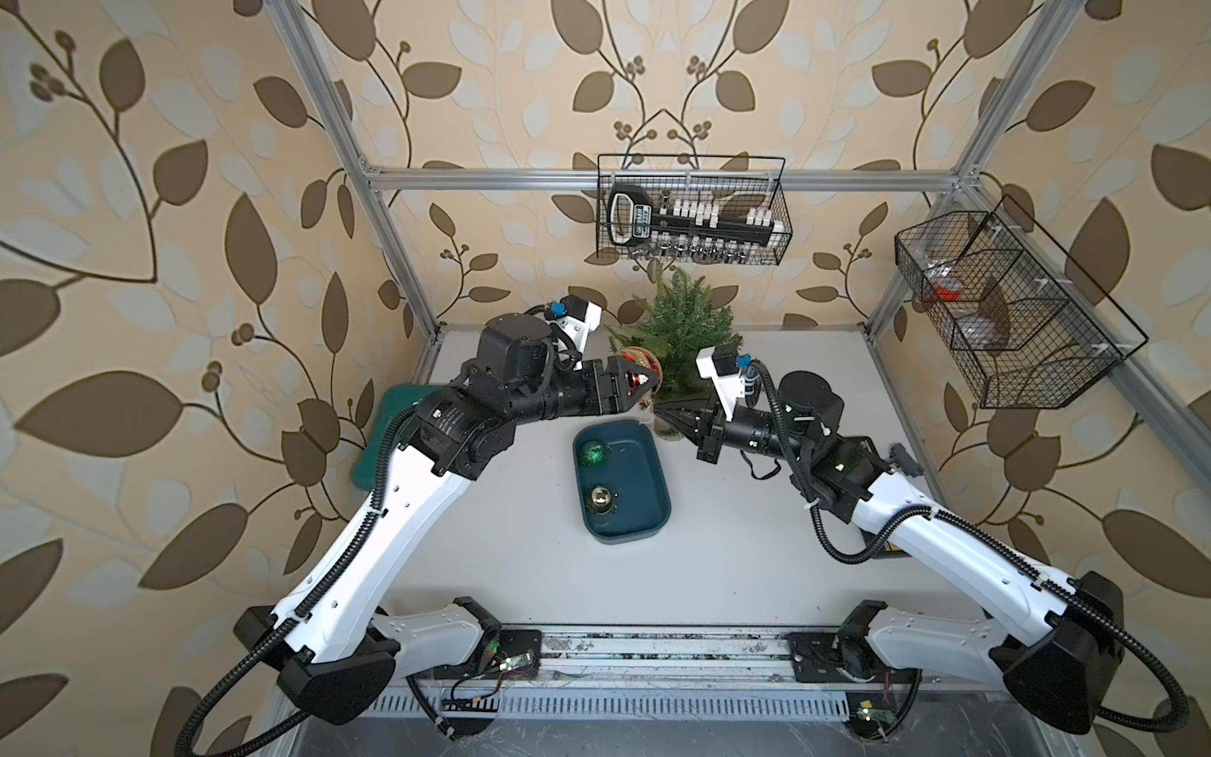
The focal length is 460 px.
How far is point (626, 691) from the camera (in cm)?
72.7
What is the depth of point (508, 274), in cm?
113.9
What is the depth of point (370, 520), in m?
0.395
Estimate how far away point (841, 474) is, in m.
0.530
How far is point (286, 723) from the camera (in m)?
0.429
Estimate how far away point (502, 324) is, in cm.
45.4
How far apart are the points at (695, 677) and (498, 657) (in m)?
0.318
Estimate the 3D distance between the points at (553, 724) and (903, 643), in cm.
50.9
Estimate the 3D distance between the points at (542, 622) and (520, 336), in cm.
58.3
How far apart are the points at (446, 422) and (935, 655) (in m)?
0.616
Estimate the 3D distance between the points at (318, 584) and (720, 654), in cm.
63.3
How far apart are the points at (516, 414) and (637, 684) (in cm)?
52.8
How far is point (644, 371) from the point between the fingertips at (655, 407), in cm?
8.5
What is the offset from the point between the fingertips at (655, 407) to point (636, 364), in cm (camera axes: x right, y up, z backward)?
-2.7, 5.9, 6.0
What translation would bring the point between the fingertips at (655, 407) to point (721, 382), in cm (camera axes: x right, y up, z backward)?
7.7, 3.6, 7.9
